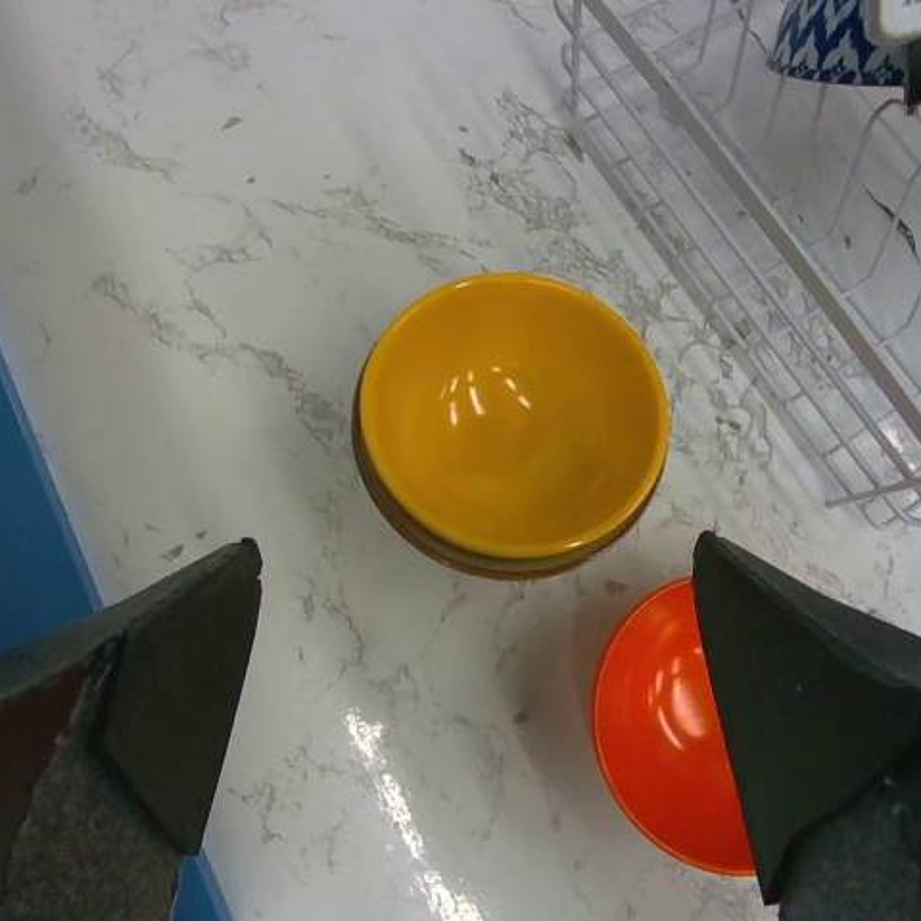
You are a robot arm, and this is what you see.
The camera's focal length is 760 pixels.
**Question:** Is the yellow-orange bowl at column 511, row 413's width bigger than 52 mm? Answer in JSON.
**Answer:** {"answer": true}

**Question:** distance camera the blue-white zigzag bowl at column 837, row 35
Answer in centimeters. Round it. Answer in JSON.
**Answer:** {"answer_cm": 31}

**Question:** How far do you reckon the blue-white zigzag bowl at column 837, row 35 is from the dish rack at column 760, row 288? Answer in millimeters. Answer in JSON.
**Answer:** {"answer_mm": 122}

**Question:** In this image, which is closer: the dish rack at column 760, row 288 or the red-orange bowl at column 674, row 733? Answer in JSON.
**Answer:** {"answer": "red-orange bowl"}

